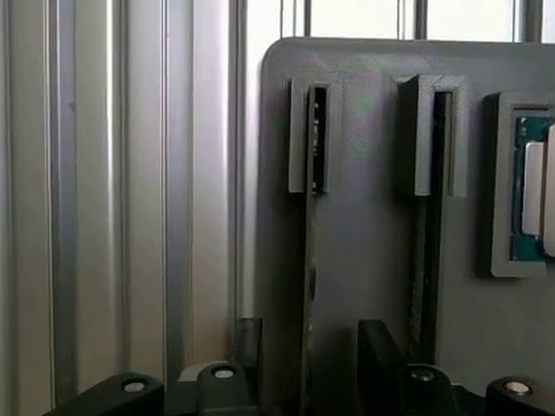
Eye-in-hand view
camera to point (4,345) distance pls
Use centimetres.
About 18.4 centimetres from the camera.
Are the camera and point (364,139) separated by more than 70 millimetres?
Yes
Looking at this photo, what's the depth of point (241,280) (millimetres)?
The depth is 182 millimetres.
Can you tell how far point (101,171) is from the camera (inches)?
Point (101,171) sits about 7.1 inches away.
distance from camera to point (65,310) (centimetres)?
Roughly 18.5 centimetres from the viewpoint.
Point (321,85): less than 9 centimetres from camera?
No
